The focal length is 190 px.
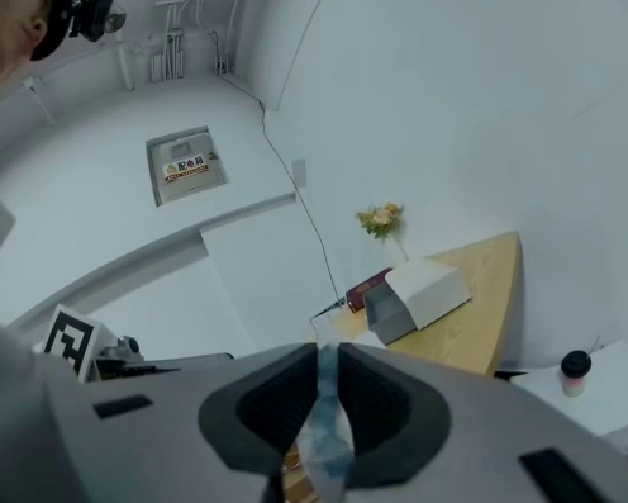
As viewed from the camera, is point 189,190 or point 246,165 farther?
point 246,165

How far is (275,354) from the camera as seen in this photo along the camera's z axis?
0.300 ft

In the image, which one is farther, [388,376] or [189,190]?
[189,190]

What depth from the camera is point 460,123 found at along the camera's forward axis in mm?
428

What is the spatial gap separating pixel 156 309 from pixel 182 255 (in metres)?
0.354

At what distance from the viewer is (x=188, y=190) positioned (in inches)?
41.12

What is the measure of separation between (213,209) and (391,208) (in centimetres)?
95.5

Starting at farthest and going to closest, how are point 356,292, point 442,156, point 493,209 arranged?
point 356,292
point 442,156
point 493,209

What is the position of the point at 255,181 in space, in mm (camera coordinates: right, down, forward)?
(-383, -449, 1172)

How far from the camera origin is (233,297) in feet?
3.277

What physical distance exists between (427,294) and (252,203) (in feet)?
3.490

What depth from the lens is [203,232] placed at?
3.342 ft

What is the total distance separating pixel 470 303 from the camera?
0.320 m

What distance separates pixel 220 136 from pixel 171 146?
36.1 centimetres

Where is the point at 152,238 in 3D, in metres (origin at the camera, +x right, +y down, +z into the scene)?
(-0.880, -0.066, 0.872)

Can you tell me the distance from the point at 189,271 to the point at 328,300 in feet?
2.867

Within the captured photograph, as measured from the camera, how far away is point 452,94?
398mm

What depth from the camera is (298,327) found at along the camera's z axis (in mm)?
1092

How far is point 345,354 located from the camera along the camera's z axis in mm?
93

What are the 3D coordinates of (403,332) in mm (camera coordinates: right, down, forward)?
(189, 174, 367)

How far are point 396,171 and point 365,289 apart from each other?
0.489 metres

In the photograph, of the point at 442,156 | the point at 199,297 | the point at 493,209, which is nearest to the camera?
the point at 493,209

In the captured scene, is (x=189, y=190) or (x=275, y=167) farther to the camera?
(x=275, y=167)
